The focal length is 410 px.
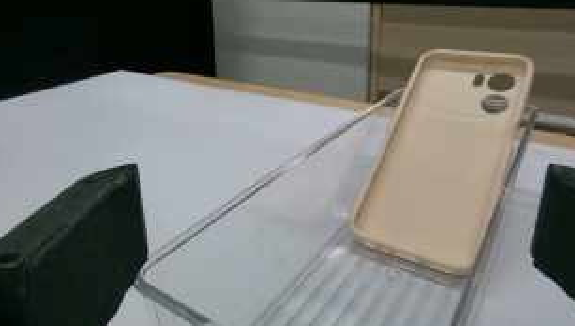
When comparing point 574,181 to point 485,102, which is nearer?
point 574,181

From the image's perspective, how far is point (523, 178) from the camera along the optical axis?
0.328 m

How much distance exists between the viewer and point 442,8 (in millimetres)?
1341

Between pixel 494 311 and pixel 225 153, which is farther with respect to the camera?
pixel 225 153

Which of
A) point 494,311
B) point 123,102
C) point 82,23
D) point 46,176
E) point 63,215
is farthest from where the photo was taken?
point 82,23

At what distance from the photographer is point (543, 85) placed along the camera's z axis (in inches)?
49.64

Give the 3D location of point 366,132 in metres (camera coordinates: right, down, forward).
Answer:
(0.055, -0.021, 0.281)

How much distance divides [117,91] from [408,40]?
3.734 ft

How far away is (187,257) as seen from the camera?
0.539 ft

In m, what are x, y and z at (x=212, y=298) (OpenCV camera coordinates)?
(-0.033, 0.059, 0.181)

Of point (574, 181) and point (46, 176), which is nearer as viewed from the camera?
point (574, 181)

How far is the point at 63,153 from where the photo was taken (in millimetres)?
406

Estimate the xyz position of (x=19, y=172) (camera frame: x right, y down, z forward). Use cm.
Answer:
(-23.9, 0.8, 37.3)

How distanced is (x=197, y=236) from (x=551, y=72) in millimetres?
1403

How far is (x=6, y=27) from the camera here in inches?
51.14

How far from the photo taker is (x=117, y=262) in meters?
0.080

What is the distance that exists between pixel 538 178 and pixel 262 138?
253mm

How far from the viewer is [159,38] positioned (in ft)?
5.389

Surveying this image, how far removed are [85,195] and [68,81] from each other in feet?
5.310

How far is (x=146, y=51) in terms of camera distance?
1647 millimetres

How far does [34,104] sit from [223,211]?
1.676 ft

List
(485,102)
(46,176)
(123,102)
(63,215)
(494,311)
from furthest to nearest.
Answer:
(123,102)
(46,176)
(485,102)
(494,311)
(63,215)

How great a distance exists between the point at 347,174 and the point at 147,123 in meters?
0.294
